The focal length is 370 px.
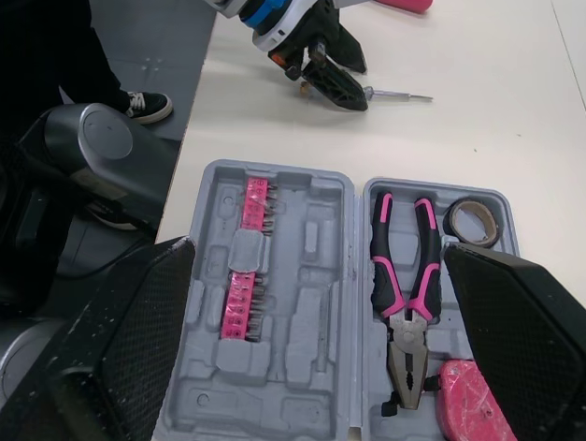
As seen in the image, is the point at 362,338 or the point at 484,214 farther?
the point at 484,214

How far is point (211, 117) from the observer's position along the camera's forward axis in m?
0.332

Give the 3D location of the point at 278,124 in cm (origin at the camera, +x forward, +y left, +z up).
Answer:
(33.1, 1.4, 8.6)

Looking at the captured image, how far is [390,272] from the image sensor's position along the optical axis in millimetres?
256

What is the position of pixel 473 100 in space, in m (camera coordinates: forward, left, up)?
(0.360, -0.179, 0.119)

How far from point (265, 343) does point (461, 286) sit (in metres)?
0.165

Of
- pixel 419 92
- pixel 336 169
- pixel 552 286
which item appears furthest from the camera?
pixel 419 92

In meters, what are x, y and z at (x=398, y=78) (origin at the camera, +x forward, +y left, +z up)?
(0.364, -0.105, 0.142)

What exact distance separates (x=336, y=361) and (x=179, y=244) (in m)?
0.173

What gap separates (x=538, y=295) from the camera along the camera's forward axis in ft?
0.217

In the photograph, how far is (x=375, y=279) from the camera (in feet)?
0.845

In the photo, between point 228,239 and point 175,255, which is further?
point 228,239

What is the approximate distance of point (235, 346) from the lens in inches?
9.01

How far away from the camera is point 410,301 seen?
254mm

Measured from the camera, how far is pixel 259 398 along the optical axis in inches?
8.98

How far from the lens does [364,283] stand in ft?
0.830

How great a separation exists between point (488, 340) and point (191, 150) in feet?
0.930

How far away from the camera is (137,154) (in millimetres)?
397

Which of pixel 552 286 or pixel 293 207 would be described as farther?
pixel 293 207

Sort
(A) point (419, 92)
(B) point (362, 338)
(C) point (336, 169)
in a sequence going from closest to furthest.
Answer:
(B) point (362, 338)
(C) point (336, 169)
(A) point (419, 92)

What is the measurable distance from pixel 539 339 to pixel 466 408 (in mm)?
191

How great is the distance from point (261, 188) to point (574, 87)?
0.358 m

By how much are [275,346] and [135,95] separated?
999 mm
